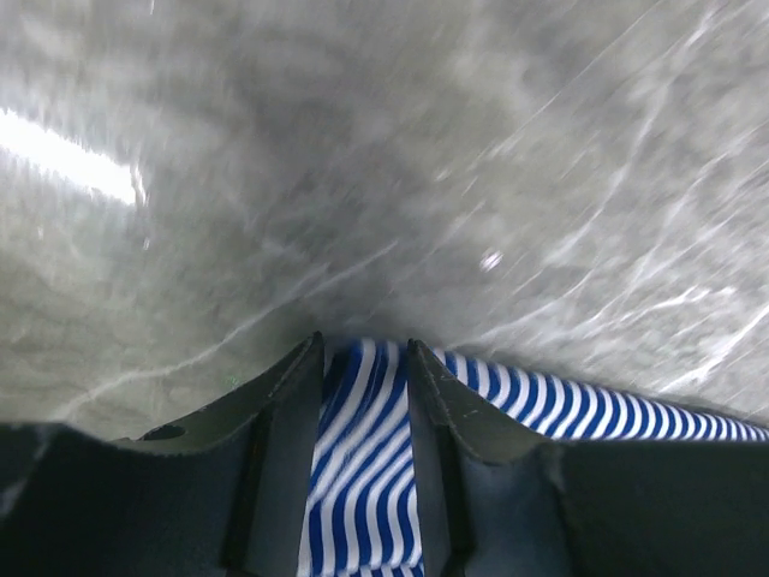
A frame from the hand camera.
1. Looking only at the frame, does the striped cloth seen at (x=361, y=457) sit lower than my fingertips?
Yes.
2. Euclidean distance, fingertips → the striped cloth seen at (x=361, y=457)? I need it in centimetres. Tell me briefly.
The distance separating the striped cloth seen at (x=361, y=457) from the fingertips is 4.7 cm.
